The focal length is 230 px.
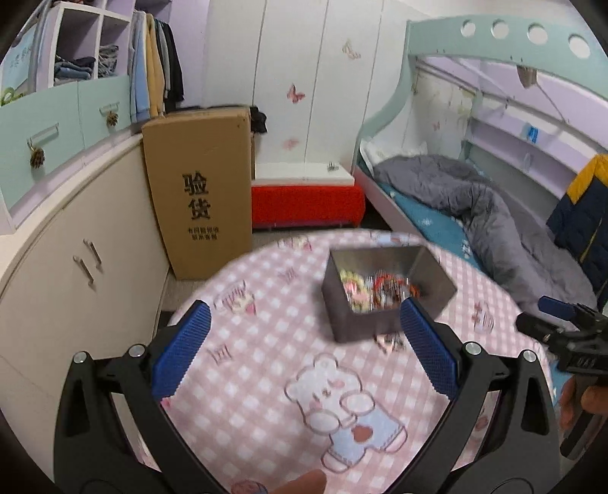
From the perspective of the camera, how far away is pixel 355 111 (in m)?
1.486

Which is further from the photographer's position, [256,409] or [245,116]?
[245,116]

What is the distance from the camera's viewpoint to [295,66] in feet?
4.033

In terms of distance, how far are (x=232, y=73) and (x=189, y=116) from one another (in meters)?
0.672

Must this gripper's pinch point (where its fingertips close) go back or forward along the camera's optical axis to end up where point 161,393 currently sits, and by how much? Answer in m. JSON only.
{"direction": "back", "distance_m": 0.075}

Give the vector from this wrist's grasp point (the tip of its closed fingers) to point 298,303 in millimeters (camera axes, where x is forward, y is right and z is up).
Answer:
(155, -9, -51)

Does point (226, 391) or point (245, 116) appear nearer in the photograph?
point (226, 391)

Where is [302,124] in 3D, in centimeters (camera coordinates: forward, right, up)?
(148.6, -2.3, 75.9)

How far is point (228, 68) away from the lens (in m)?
1.141

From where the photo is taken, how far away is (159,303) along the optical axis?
0.932 m

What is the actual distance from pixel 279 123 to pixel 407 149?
103.8 cm

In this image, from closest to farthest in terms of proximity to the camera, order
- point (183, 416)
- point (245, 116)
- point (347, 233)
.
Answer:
point (183, 416) → point (347, 233) → point (245, 116)

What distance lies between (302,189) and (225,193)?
0.561 metres

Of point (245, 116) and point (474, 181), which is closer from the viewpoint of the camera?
point (245, 116)

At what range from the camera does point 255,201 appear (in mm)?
1359

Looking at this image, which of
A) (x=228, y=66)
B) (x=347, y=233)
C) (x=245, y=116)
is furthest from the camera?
(x=228, y=66)

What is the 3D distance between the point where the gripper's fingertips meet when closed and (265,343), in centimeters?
14.1

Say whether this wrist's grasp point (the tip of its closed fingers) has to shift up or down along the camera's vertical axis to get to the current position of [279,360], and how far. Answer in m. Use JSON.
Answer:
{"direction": "down", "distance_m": 0.097}

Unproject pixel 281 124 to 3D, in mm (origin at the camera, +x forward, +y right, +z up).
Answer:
(1455, -169, 746)

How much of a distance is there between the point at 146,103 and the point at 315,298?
1.053m

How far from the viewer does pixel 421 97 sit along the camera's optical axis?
146.7 cm

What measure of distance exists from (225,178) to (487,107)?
225.8 cm

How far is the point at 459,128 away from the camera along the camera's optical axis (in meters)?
1.663

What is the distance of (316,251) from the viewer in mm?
369

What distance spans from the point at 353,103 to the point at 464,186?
0.935 metres

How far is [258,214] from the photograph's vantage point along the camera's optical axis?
4.664ft

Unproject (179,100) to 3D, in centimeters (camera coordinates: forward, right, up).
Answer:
(104.4, -72.7, 77.2)
